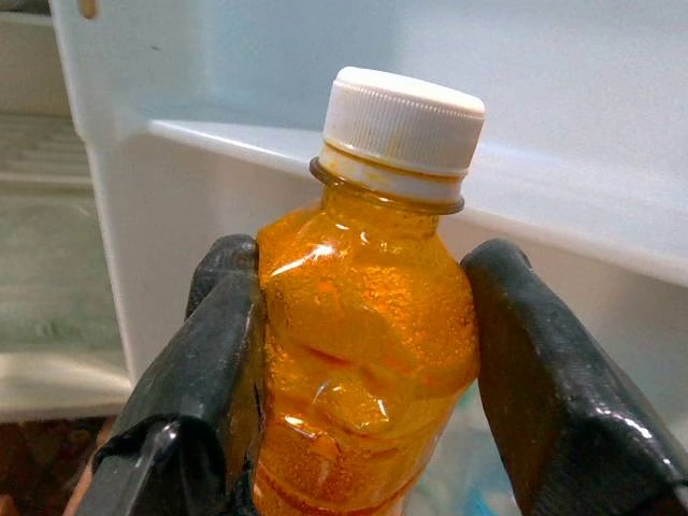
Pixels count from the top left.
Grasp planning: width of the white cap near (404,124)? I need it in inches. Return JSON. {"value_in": 1.0}
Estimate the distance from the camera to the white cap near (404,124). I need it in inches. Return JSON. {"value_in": 2.8}
